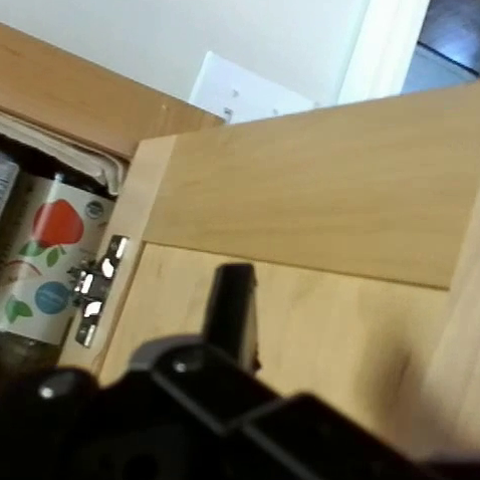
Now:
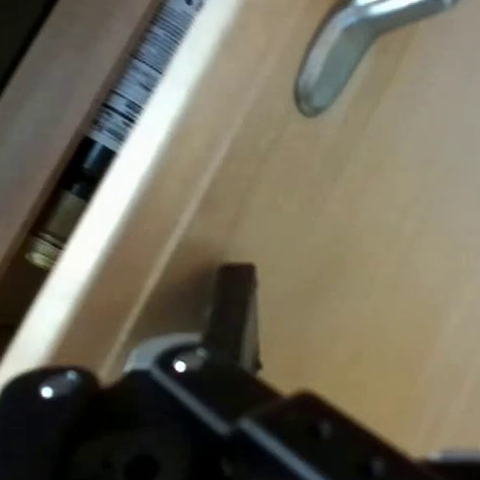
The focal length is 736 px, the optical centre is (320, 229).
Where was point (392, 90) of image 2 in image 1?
out of view
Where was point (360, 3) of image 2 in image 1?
out of view
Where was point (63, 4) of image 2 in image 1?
out of view
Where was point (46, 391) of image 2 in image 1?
on the gripper
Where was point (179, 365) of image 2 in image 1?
on the gripper
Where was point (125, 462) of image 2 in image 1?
on the gripper
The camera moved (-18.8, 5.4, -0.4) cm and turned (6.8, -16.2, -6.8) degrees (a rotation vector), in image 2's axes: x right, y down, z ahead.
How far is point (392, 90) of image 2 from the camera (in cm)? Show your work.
Match in image 1: out of view, so can't triangulate
Depth ≈ 20.8 cm
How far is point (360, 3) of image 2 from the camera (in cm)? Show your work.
Match in image 1: out of view, so can't triangulate
Depth ≈ 17.6 cm
